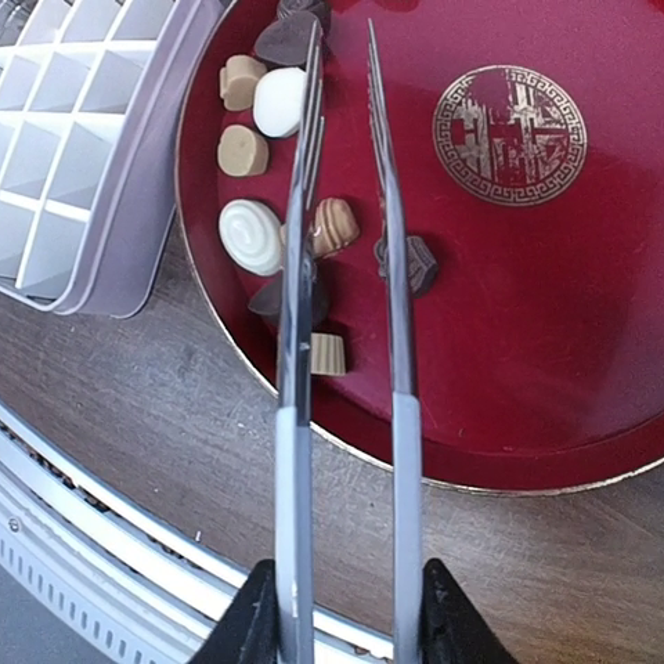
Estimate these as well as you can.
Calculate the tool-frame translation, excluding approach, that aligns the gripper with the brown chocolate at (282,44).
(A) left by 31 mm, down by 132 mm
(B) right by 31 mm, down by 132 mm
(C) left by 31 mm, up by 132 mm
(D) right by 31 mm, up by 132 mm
C
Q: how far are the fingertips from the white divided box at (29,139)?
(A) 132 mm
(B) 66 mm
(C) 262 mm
C
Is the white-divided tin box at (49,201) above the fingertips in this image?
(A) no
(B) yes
B
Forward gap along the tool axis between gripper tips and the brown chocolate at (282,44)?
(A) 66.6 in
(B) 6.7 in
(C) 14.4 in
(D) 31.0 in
B
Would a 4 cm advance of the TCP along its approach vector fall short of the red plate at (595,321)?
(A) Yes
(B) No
A
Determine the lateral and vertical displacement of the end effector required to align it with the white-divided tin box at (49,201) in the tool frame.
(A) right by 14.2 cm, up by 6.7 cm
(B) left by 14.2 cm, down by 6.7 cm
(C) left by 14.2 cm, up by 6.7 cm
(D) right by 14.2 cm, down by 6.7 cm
C
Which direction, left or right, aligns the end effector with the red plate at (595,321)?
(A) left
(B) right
B
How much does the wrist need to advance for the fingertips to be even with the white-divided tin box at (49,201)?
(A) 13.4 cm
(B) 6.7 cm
A
